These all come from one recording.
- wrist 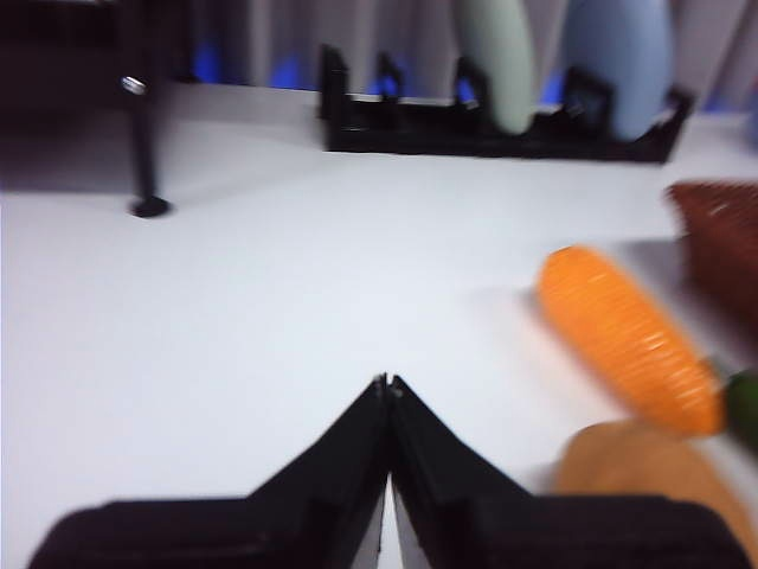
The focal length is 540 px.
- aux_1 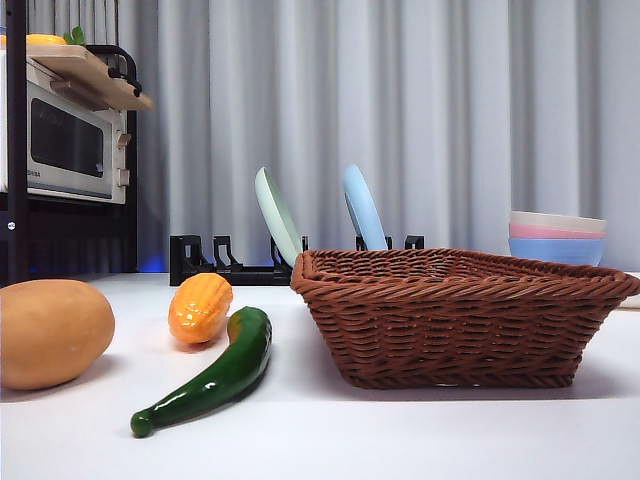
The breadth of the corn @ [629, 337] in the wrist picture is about 5.2 cm.
